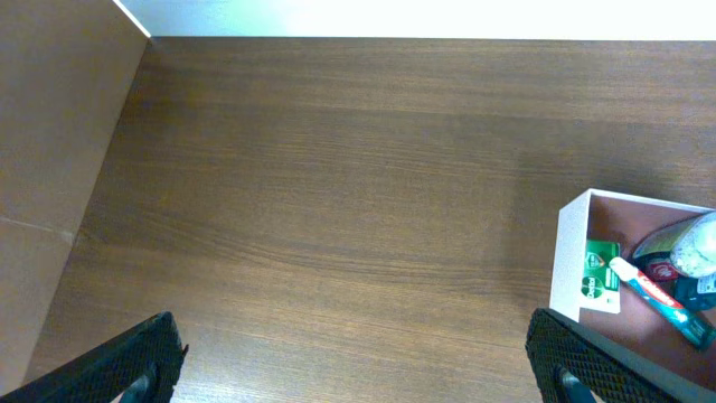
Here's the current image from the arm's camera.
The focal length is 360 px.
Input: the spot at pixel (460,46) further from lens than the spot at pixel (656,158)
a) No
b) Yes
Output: b)
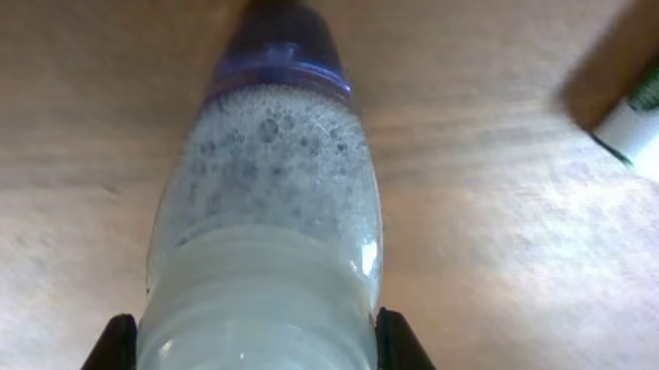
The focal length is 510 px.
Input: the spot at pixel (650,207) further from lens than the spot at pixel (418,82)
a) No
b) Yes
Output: b)
